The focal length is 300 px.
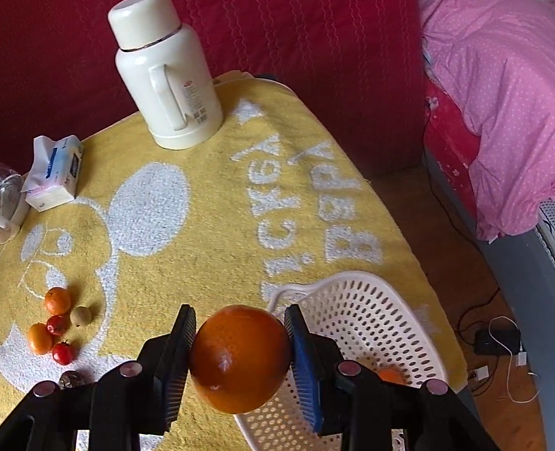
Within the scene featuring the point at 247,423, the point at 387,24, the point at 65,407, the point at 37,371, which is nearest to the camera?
the point at 65,407

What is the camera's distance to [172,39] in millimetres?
309

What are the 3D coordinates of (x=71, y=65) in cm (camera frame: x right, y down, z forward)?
(-59.9, -50.2, 64.1)

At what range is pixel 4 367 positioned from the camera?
27.1 centimetres

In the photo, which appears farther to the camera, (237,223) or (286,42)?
(286,42)

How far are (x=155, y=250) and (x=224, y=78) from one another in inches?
14.15

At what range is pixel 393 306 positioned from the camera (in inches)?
9.45

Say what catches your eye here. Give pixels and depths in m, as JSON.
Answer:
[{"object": "longan", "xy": [79, 315], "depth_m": 0.297}, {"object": "white perforated basket", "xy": [361, 324], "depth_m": 0.284}, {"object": "tangerine", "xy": [58, 301], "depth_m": 0.301}, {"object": "white thermos", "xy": [169, 73], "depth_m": 0.328}, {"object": "yellow towel", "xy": [193, 261], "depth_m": 0.346}, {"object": "tissue pack", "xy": [55, 174], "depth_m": 0.387}]

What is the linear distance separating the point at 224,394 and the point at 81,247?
0.382 m

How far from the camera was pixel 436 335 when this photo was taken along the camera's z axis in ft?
0.935

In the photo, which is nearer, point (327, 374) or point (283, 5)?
point (327, 374)

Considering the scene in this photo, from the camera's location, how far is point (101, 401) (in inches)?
2.21

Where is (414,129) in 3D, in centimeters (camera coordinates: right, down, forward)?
(59.8, -41.3, 113.4)

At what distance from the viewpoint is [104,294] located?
33.0 centimetres

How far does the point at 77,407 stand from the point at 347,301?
254mm

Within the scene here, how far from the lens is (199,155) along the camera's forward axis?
0.427 metres

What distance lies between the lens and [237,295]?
0.322 m

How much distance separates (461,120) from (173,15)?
1.068 meters
